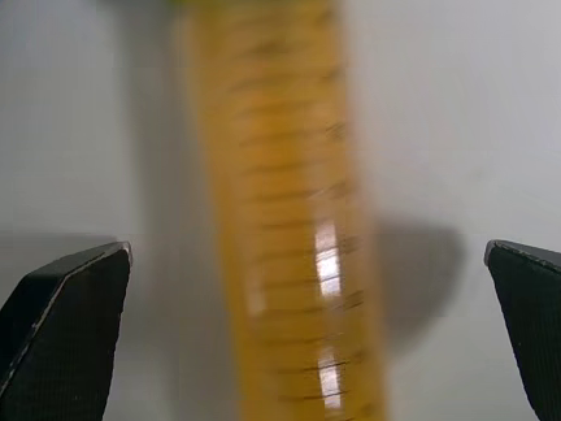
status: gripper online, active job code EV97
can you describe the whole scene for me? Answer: a yellowish-orange object with dark lines along it like a measuring scale runs from top to bottom through the middle of the view, with bright reflections on its lower part. dark gripper fingers poke in from the left and right edges. the background is plain pale grey with soft shadows, and the middle object is out of focus.
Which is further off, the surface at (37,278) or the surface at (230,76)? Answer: the surface at (230,76)
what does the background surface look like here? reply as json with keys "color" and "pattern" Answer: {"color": "light grey", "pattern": "plain"}
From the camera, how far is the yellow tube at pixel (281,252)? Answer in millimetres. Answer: 95 mm
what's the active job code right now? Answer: the active job code is EV97.
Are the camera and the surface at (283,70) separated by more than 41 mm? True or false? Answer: true
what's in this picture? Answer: a blurry close-up of a yellow-orange strip or tube with dark graduation marks, between two dark gripper fingers.
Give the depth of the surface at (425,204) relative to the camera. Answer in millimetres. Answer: 114 mm
